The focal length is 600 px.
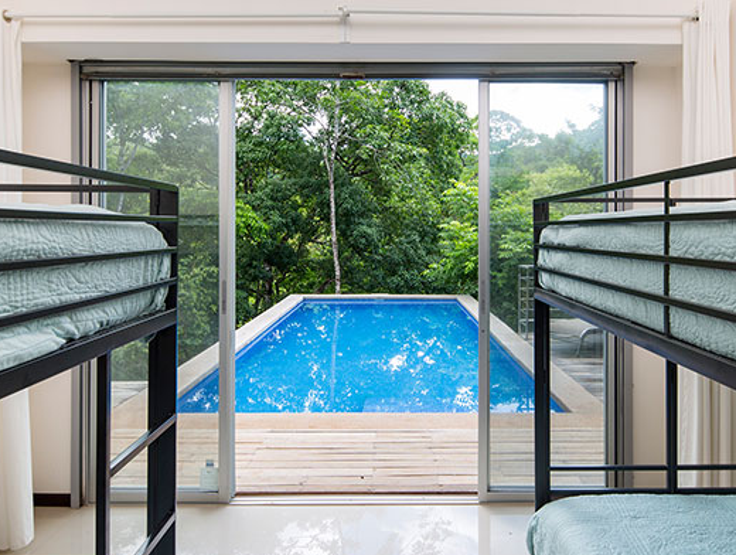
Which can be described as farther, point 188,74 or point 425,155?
point 425,155

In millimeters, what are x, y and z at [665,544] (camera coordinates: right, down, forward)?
(757, 678, 1504)

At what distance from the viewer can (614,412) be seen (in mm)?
2938

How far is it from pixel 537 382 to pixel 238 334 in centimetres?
471

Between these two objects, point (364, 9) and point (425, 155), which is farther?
point (425, 155)

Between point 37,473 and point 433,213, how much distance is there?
6.81m

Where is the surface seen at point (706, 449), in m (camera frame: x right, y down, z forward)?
(1.41, 0.71, 2.47)

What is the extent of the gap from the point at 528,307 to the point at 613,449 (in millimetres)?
808

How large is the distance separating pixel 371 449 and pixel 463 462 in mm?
578

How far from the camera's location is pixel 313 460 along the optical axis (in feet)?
11.6

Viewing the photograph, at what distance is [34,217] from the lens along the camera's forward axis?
1.01m

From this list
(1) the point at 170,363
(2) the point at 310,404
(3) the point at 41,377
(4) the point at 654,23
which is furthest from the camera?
(2) the point at 310,404

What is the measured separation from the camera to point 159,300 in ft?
5.57

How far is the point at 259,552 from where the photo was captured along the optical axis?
246cm

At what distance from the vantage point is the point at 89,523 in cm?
276

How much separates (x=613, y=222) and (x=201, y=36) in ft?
6.46

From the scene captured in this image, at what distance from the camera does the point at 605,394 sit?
117 inches

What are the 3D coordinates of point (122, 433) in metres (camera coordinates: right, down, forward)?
(-1.22, 0.78, 2.97)

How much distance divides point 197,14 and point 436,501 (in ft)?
8.13

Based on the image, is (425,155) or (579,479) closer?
(579,479)

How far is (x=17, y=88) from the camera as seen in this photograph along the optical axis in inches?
103

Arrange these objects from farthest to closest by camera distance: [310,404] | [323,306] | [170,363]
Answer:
[323,306]
[310,404]
[170,363]

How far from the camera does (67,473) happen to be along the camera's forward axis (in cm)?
292
